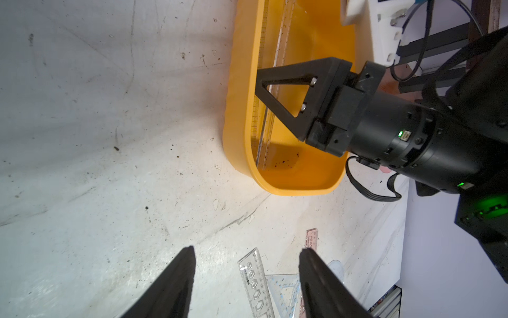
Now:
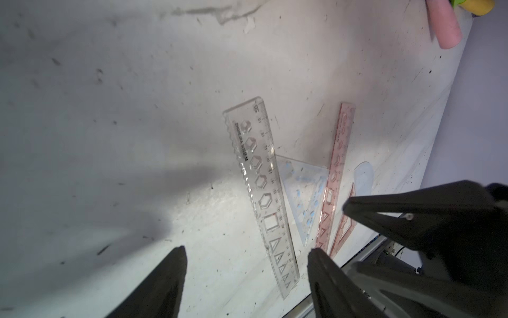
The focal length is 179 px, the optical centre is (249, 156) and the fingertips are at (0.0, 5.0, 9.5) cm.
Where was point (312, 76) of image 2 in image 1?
[285, 225]
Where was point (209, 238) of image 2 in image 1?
out of view
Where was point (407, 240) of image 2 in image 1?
out of view
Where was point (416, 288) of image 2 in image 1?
out of view
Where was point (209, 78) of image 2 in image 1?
[232, 249]
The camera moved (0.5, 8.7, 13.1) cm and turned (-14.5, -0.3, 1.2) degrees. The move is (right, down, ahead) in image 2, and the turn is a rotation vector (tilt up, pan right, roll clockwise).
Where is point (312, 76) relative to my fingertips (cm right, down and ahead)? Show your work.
Same point in image 1: (285, 225)
Lens distortion: small, but non-square pixels can throw off triangulation
Depth by eye ≈ 14.7 cm
Right of the camera ≈ 5.1 cm
Down from the camera ≈ -6.2 cm
Offset = (right, down, depth) - fingertips = (5.1, -6.2, 14.7) - (0.0, 5.0, 9.5) = (5.1, -11.2, 5.2) cm
Is that point where the fingertips would close? no
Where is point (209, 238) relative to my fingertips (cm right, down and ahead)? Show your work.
Same point in image 1: out of view, so can't triangulate
Depth by eye ≈ 12.5 cm
Right of the camera ≈ -2.8 cm
Down from the camera ≈ 5.4 cm
Offset = (right, down, depth) - fingertips = (-2.8, 5.4, 12.5) - (0.0, 5.0, 9.5) = (-2.8, 0.4, 3.0) cm
Is that point where the fingertips would close? no
